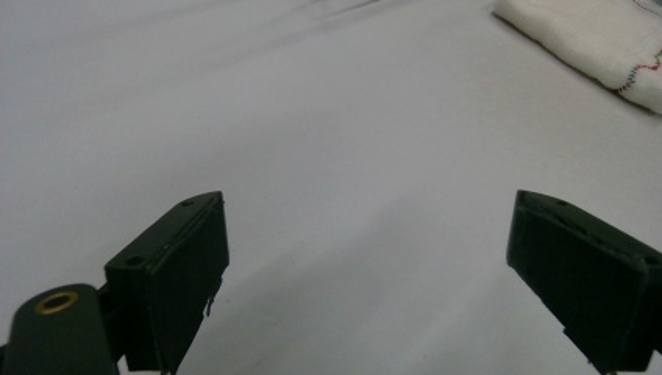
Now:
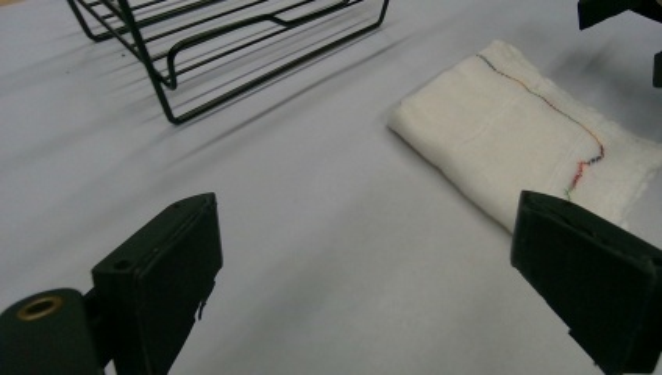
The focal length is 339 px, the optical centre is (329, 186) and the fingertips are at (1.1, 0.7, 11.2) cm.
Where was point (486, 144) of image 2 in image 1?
[583, 20]
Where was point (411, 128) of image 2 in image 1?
[515, 9]
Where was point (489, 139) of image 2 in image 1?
[586, 17]
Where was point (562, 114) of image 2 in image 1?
[646, 10]
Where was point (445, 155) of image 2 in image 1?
[546, 26]
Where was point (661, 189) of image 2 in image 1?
out of view
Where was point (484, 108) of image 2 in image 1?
out of view
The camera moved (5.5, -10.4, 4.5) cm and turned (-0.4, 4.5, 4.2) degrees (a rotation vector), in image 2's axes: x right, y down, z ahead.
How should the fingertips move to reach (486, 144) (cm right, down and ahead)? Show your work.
Same point in image 1: (583, 20)
Lens distortion: small
Without the rotation = (583, 20) rotated by (0.4, -4.5, -4.2) degrees = (532, 9)
Parallax in y = 9 - 144 = -135 px
Pixels from centre = 9 - 186 = -177 px
Depth = (focal length * move down - pixels from centre * move ahead) / parallax = (339 * (-10.4) - (-177) * 4.5) / (-135) = (-3525.6 - (-796.5)) / (-135) = -2729.1 / (-135) = 20.2 cm
Right of the camera = (x - centre x) * depth / focal length = (486 - 329) * 20.2 / 339 = 9.4 cm
Down from the camera = (y - centre y) * depth / focal length = (144 - 186) * 20.2 / 339 = -2.5 cm
From the fingertips = (right, down, depth) - fingertips = (9.4, -2.5, 20.2) - (1.1, 0.7, 11.2) = (8.3, -3.2, 9.0) cm
Between the fingers? no
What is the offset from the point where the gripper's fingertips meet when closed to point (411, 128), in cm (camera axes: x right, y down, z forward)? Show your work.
Same point in image 1: (515, 9)
Lens distortion: small
Without the rotation = (515, 9) rotated by (0.4, -4.5, -4.2) degrees = (470, 1)
Parallax in y = 1 - 128 = -127 px
Pixels from centre = 1 - 186 = -185 px
Depth = (focal length * move down - pixels from centre * move ahead) / parallax = (339 * (-10.4) - (-185) * 4.5) / (-127) = (-3525.6 - (-832.5)) / (-127) = -2693.1 / (-127) = 21.2 cm
Right of the camera = (x - centre x) * depth / focal length = (411 - 329) * 21.2 / 339 = 5.1 cm
Down from the camera = (y - centre y) * depth / focal length = (128 - 186) * 21.2 / 339 = -3.6 cm
From the fingertips = (right, down, depth) - fingertips = (5.1, -3.6, 21.2) - (1.1, 0.7, 11.2) = (4.0, -4.3, 10.0) cm
Between the fingers? no
